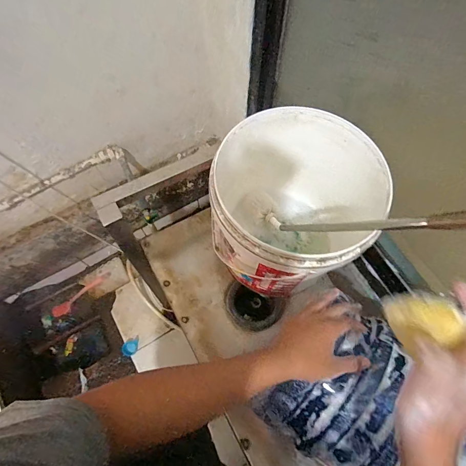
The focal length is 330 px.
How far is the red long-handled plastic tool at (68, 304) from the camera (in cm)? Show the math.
Opposite edges: (51, 314), (108, 275)
Actual size parallel to the image plane: about 32.1 cm
Size in the image = sqrt((108 - 51)^2 + (314 - 275)^2) = 69 px
Depth = focal length * actual size / size in the image = 330 * 32.1 / 69 = 153.5 cm
